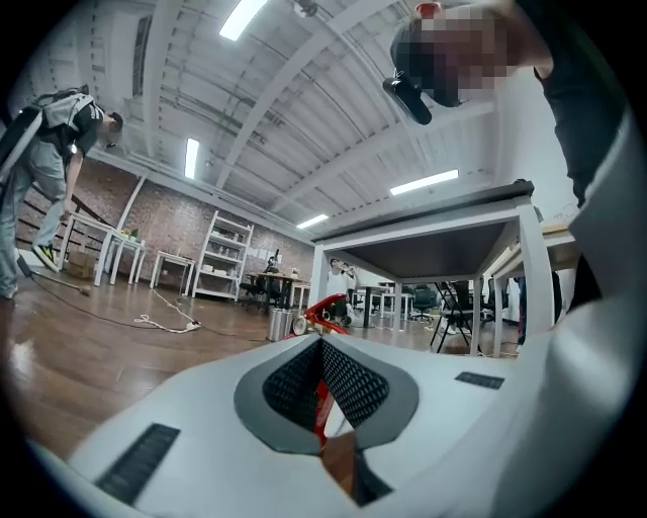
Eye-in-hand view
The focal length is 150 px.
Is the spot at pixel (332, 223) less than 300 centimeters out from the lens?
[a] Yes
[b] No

b

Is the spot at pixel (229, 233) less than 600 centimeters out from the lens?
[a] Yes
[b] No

a

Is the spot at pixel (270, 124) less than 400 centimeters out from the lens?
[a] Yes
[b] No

a

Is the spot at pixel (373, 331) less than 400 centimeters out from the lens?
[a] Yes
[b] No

a

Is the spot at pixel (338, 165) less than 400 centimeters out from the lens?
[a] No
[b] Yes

b

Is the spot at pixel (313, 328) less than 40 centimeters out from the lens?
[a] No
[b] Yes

b

